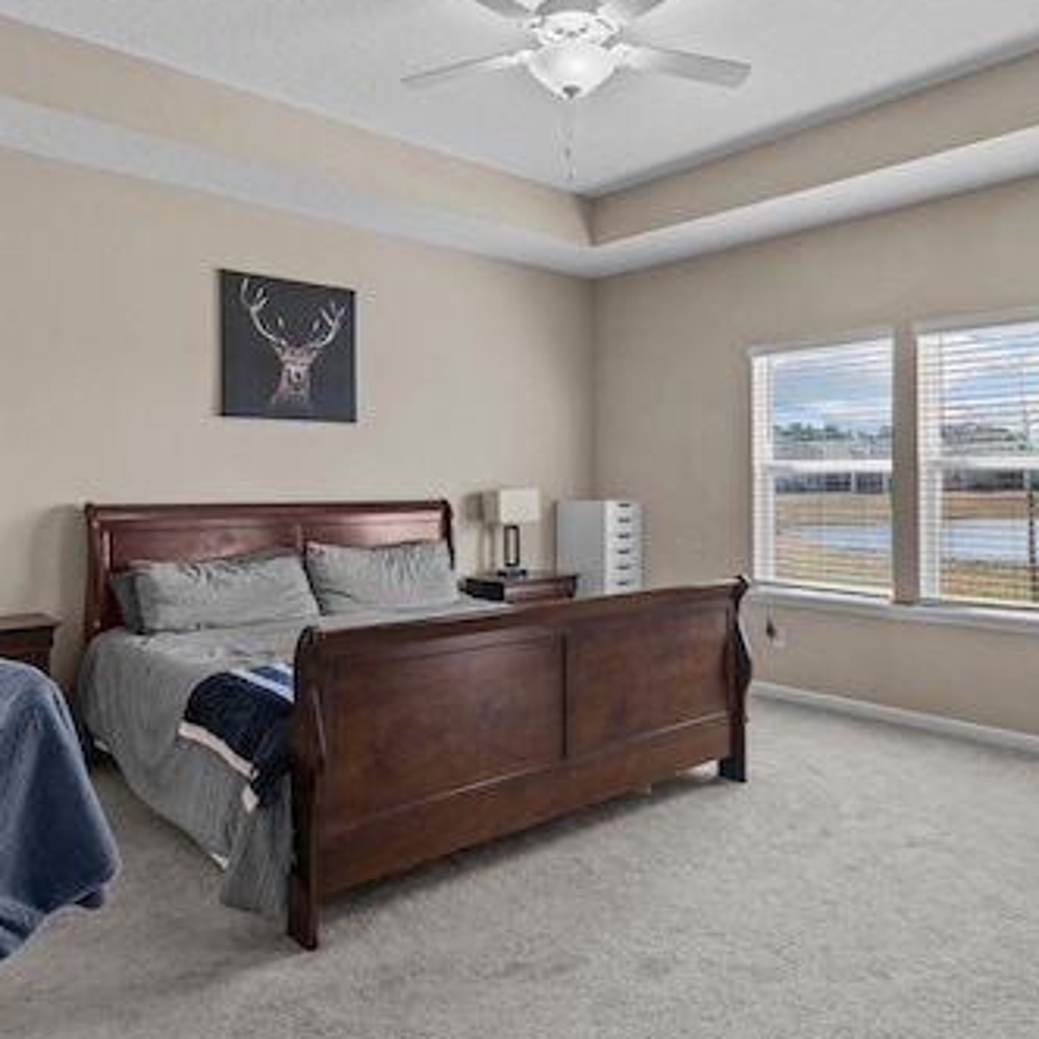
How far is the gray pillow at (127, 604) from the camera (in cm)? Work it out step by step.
Endpoints: (121, 568), (133, 634)
Physical size ~ 30.2 cm
Size in pixels = sqrt((133 - 121)**2 + (634 - 568)**2) = 67 px
Focal length ~ 900 px
Depth = focal length * physical size / size in pixels = 900 * 30.2 / 67 = 405.7 cm
